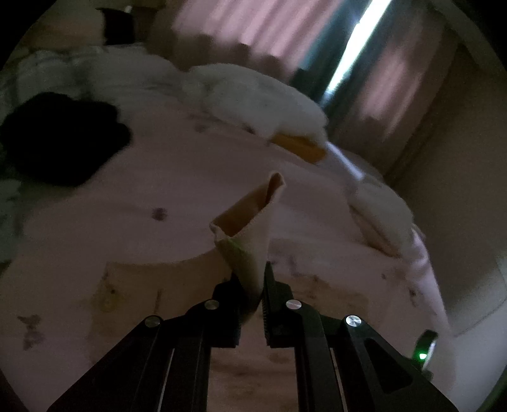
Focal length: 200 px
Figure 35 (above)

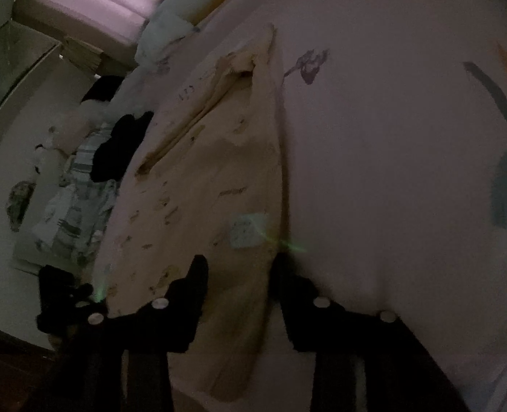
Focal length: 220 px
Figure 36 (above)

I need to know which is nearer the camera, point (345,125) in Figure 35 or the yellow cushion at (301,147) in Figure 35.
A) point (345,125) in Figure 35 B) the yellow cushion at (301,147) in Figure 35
B
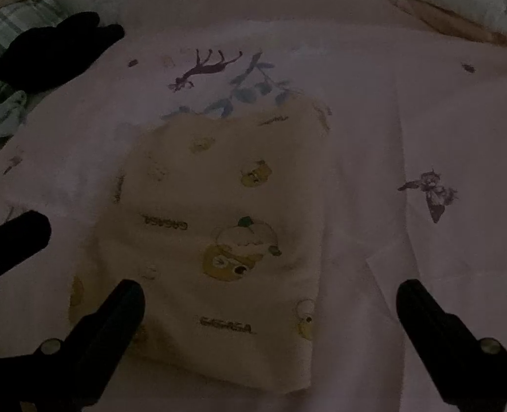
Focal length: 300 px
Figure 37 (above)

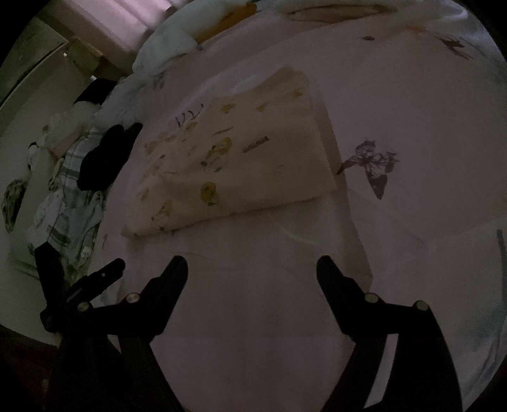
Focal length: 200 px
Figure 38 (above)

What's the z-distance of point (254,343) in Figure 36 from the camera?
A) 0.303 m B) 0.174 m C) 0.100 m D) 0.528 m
C
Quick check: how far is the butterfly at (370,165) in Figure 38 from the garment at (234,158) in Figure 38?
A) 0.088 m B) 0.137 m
B
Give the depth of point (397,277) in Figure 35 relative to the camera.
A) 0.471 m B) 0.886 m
A
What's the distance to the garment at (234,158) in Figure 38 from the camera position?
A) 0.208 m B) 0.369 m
A
